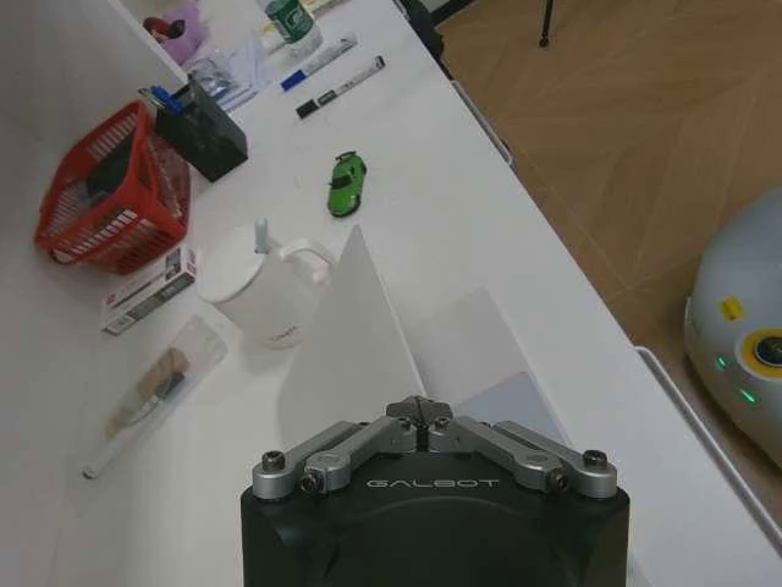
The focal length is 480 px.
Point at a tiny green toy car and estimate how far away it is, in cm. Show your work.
Position in the image: (347, 185)
Edges: (330, 182), (362, 188)
Apparent size = √((362 - 330)² + (188 - 182)²) = 33 px
Physical size ≈ 3.7 cm
Distance from the camera = focal length · physical size / apparent size = 480 · 3.7 / 33 = 53.8 cm
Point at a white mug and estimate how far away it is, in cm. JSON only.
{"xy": [264, 294], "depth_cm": 42.4}
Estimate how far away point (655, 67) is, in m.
1.475
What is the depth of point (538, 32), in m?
1.832
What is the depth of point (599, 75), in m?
1.561
